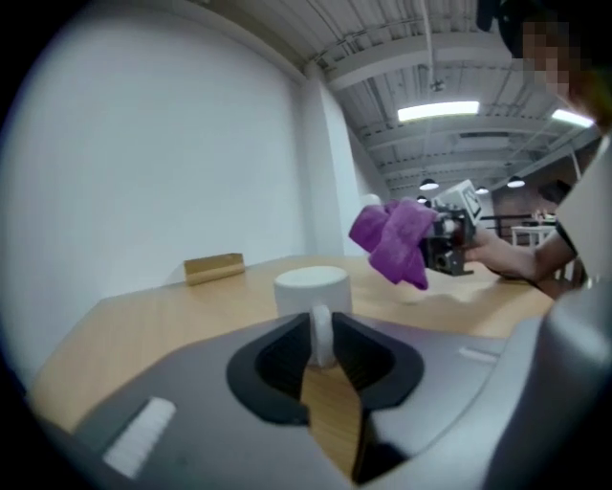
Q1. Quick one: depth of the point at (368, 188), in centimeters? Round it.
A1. 281

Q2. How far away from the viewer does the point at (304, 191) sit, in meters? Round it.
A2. 1.11

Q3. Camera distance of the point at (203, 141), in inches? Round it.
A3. 20

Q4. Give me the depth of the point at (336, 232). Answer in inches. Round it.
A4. 43

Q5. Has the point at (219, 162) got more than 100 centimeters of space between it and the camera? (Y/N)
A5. N

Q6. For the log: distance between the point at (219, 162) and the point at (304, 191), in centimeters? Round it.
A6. 65

